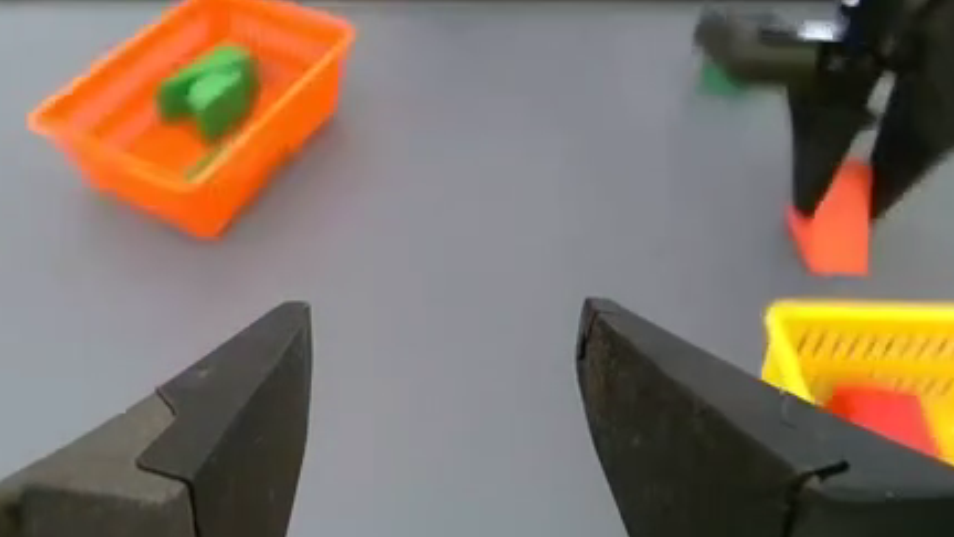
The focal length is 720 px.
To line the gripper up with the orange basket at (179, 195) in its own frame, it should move 10.9 cm to the left and 5.4 cm down.
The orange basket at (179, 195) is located 26.5 cm from the end effector's fingertips.
